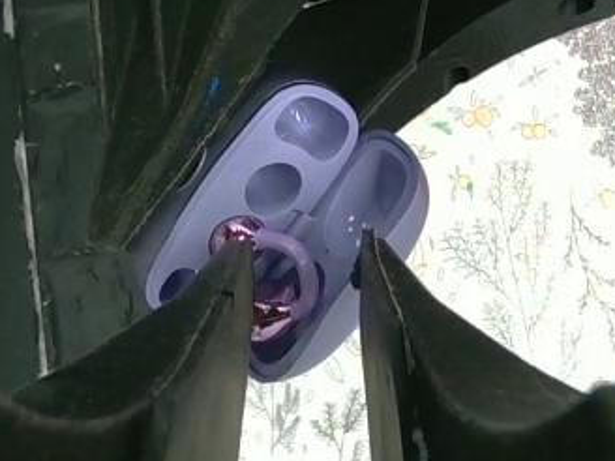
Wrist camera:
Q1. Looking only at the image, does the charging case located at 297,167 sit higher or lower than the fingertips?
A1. higher

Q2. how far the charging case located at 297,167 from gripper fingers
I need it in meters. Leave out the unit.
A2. 0.020

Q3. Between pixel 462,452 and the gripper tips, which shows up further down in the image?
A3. pixel 462,452

